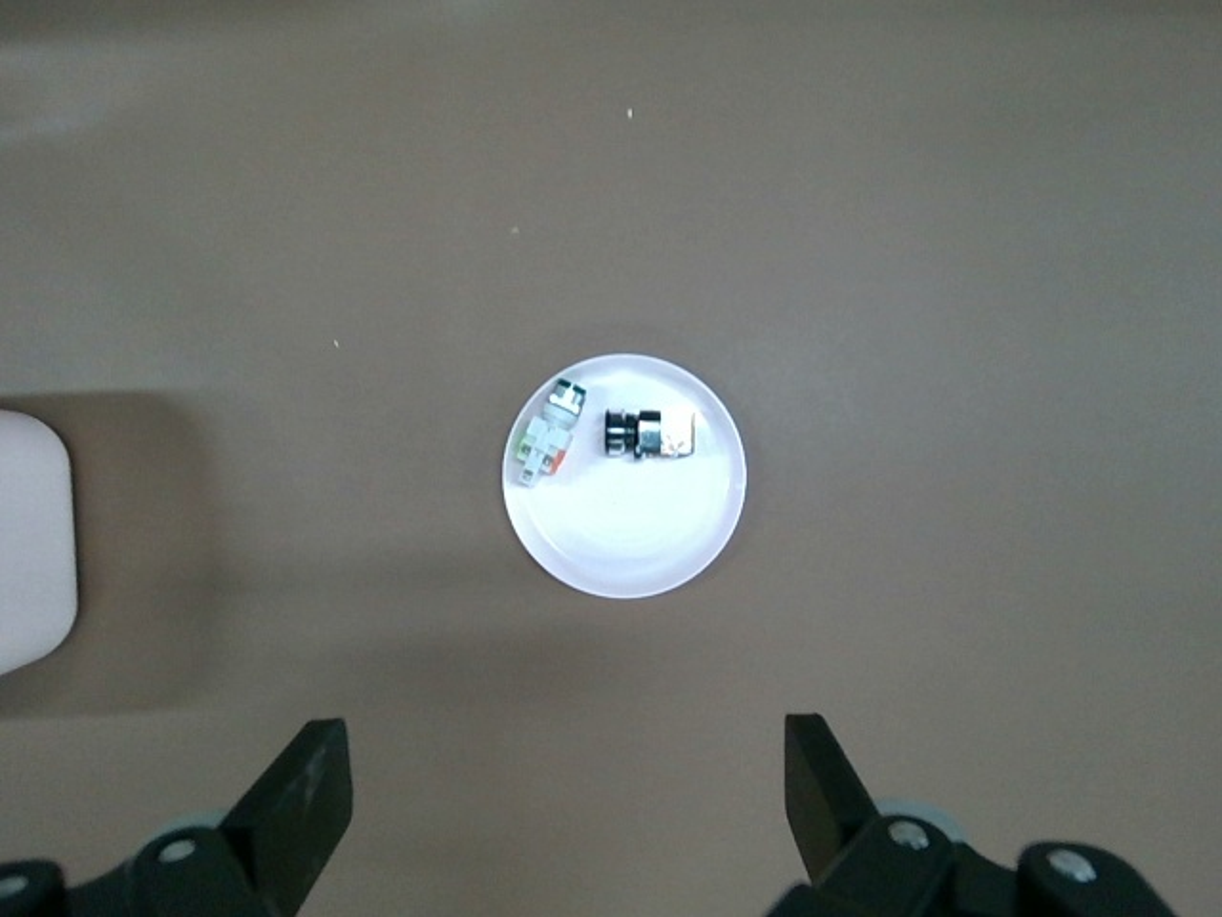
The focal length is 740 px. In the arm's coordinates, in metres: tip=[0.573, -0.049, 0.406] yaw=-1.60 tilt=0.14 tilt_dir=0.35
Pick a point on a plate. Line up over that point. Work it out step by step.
Plate: at (625, 526)
Going straight down, the gripper lands at: (623, 543)
Offset right in the picture ≈ 0.001 m
Offset up in the picture ≈ 0.014 m
Picture right, in the arm's axes = (cos(yaw), sin(yaw)) = (cos(-1.60), sin(-1.60)) = (-0.029, -1.000)
Picture up, in the arm's axes = (-sin(yaw), cos(yaw)) = (1.000, -0.029)
Move = offset right × picture right + offset up × picture up = 0.001 × (-0.029, -1.000) + 0.014 × (1.000, -0.029) = (0.014, -0.001) m
Goal = tip + move = (0.573, -0.049) + (0.014, -0.001) = (0.587, -0.050) m
Length of the move = √(0.014² + (-0.001)²) = 0.014 m
Lined up already (within 0.02 m)? 0.014 < 0.02, so yes
